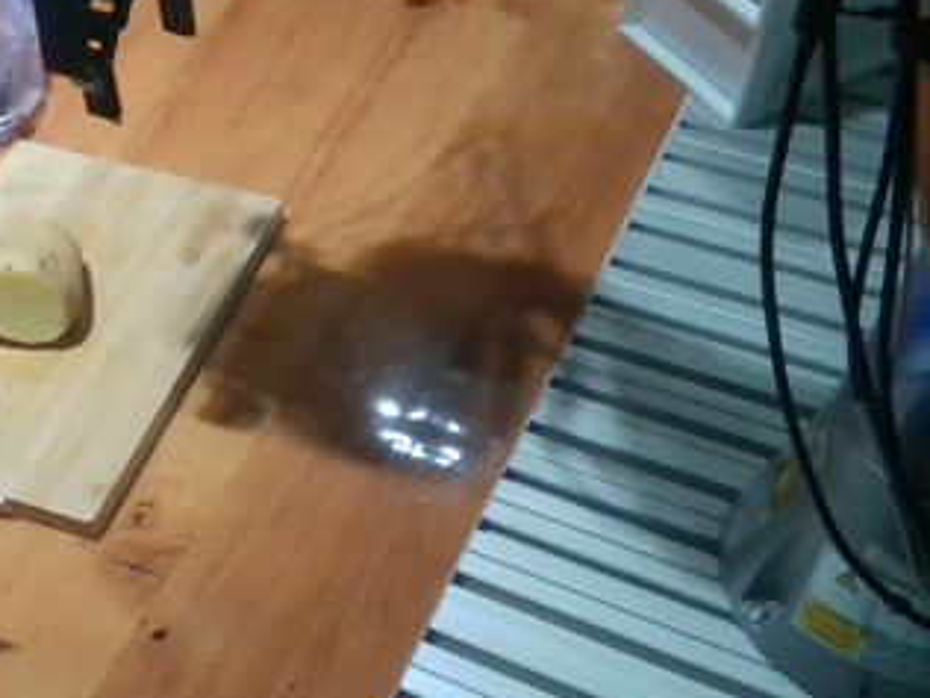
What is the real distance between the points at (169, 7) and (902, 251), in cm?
48.3
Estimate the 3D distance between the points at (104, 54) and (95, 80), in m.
0.02
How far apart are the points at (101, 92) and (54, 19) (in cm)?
6.1
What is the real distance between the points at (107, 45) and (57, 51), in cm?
2.9
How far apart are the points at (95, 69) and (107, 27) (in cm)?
2.5
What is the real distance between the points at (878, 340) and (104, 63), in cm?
44.6
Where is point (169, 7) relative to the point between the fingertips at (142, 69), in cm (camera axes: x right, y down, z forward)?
1.5, -4.2, 1.3
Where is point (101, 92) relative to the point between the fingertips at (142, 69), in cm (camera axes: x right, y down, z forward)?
-1.8, 2.4, -4.9
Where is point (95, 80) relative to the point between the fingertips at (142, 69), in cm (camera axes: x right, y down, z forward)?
-2.0, 1.9, -5.9
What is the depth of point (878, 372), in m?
0.69
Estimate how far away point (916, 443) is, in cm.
66.5
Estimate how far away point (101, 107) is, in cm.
79.6
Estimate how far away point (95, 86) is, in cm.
78.4
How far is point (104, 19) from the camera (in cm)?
76.5
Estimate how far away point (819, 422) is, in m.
0.72
